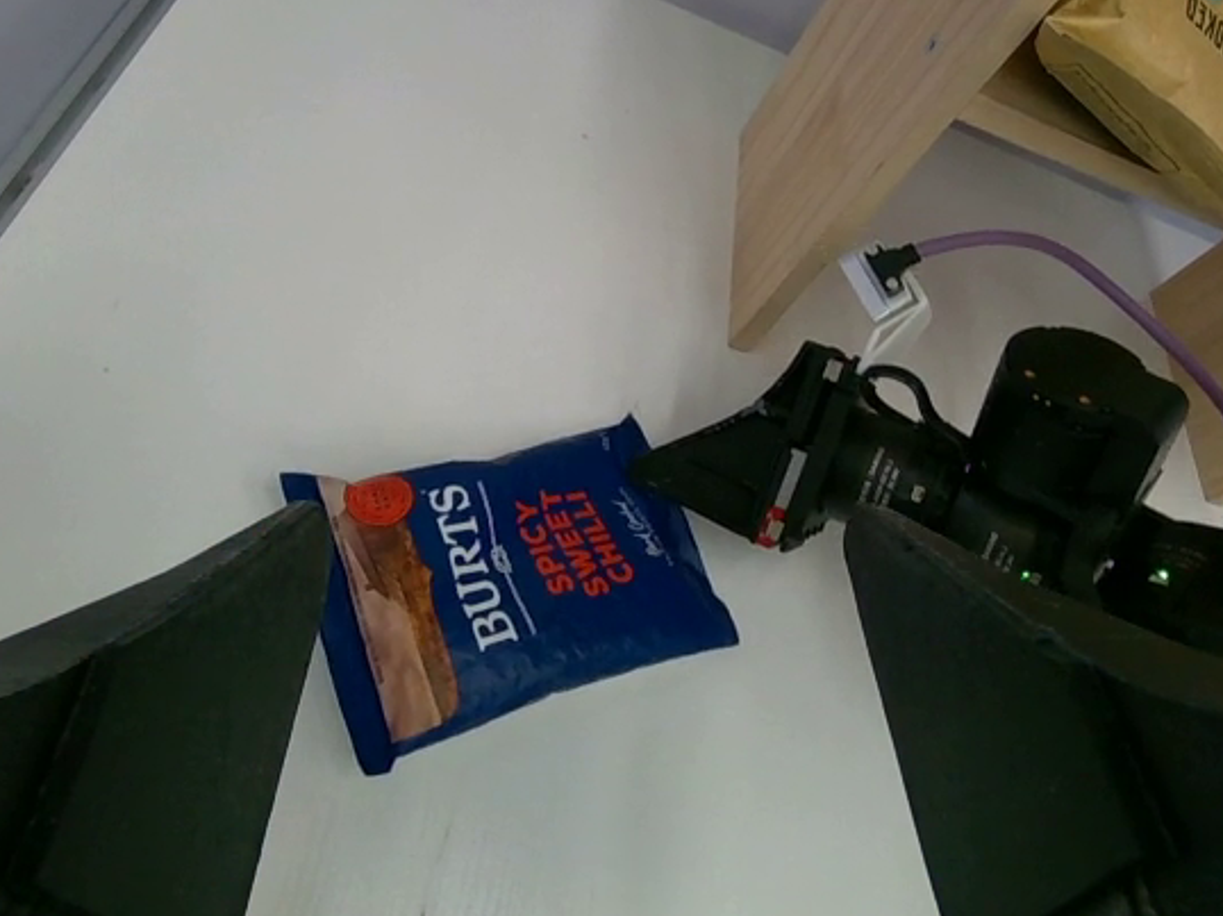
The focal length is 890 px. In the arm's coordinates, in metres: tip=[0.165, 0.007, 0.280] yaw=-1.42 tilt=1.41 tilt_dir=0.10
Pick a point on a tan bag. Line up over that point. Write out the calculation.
Tan bag: pixel (1190, 39)
Where the gripper would land: (390, 777)
Error right in the picture ≈ 0.240 m
Error up in the picture ≈ 0.244 m
Picture right, in the arm's axes = (cos(yaw), sin(yaw)) = (cos(-1.42), sin(-1.42)) = (0.150, -0.989)
Picture up, in the arm's axes = (-sin(yaw), cos(yaw)) = (0.989, 0.150)
Move = error right × picture right + error up × picture up = 0.240 × (0.150, -0.989) + 0.244 × (0.989, 0.150) = (0.277, -0.201) m
Goal = tip + move = (0.165, 0.007) + (0.277, -0.201) = (0.442, -0.194) m
Distance to move = √(0.277² + (-0.201)²) = 0.342 m
Lined up before moving (within 0.02 m)? 0.342 ≥ 0.02, so no
